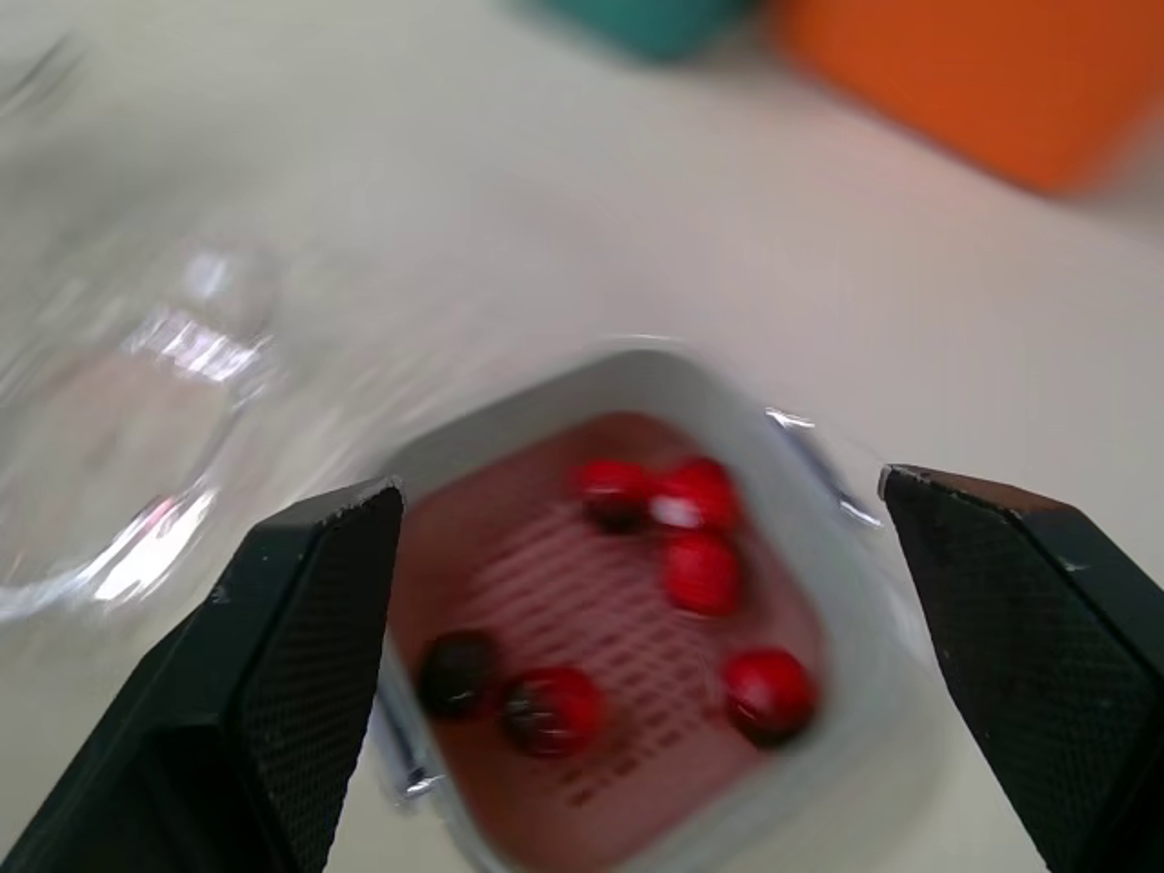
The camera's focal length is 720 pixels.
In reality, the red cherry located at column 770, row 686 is 3 centimeters wide.
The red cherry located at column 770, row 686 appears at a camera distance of 22 centimeters.
